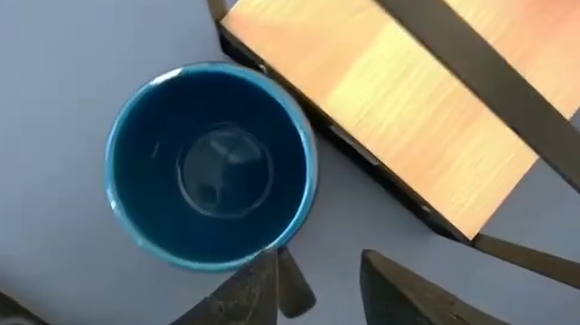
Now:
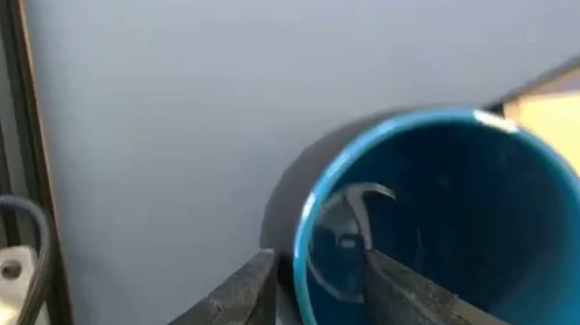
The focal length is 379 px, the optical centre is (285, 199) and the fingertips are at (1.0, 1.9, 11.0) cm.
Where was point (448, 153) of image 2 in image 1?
[194, 94]
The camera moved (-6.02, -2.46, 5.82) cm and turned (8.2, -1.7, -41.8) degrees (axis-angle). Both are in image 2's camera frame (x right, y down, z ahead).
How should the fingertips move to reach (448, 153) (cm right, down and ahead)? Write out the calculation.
In image 1: (194, 94)
Lens distortion: small
Corrected for the turn = (194, 94) rotated by (-8.2, 1.7, 41.8) degrees = (279, 118)
Disparity in x = 279 - 448 = -169 px
Pixels from centre = 279 - 285 = -6 px
Depth = (focal length · move right - pixels from centre · move ahead) / disparity = (379 · (-6.02) - (-6) · 5.82) / (-169) = (-2281.58 - (-34.92)) / (-169) = -2246.66 / (-169) = 13.3 cm
Right of the camera = (x - centre x) · depth / focal length = (448 - 285) · 13.3 / 379 = 5.7 cm
Down from the camera = (y - centre y) · depth / focal length = (153 - 199) · 13.3 / 379 = -1.6 cm
Offset = (right, down, depth) - fingertips = (5.7, -1.6, 13.3) - (1.0, 1.9, 11.0) = (4.7, -3.5, 2.3) cm
Would closing now pinch that exact spot? no
